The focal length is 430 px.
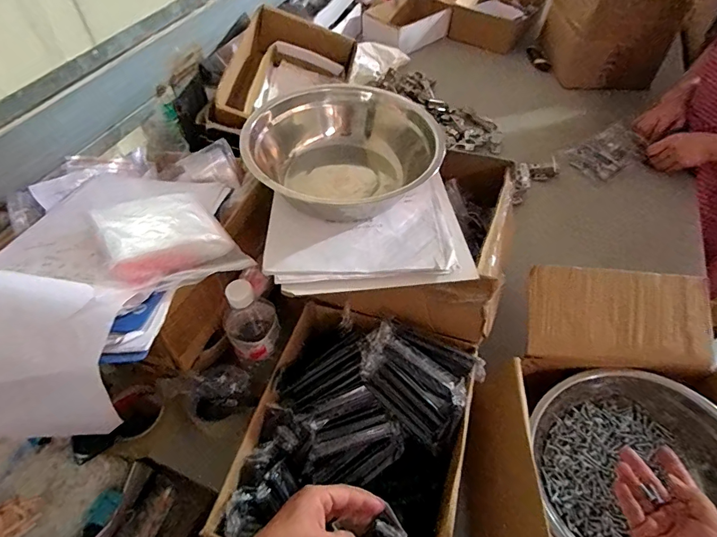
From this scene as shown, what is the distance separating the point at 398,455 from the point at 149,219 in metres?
0.426

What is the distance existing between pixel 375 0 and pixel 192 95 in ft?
3.303

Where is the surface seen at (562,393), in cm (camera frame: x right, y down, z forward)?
(27.9, 17.1, 58.2)

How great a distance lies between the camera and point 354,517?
43.5 centimetres

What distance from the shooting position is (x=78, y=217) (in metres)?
0.543

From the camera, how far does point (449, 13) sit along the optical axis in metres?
1.312

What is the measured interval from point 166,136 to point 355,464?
0.584 meters

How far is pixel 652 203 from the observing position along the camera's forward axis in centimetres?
90.8

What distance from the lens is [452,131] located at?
39.70 inches

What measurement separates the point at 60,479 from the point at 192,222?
0.384 meters

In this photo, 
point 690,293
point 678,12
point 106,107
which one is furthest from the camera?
point 678,12

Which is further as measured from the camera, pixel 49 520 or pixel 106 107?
pixel 106 107

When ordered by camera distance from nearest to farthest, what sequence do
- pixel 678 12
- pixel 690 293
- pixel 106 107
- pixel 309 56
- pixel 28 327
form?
pixel 28 327
pixel 690 293
pixel 106 107
pixel 309 56
pixel 678 12

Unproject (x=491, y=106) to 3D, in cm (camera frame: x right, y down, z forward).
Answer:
(41.8, -51.2, 134.0)

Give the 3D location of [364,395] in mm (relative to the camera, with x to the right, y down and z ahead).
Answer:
(7, 165, 552)

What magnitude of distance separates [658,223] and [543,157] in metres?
0.290

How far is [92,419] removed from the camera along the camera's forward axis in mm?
463

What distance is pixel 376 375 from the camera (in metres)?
0.551

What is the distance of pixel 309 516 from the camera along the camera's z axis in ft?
1.284

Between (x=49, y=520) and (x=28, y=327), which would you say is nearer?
(x=28, y=327)

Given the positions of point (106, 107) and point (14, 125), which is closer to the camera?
point (14, 125)

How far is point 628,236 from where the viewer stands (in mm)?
839

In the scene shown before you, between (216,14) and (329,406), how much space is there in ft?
2.354
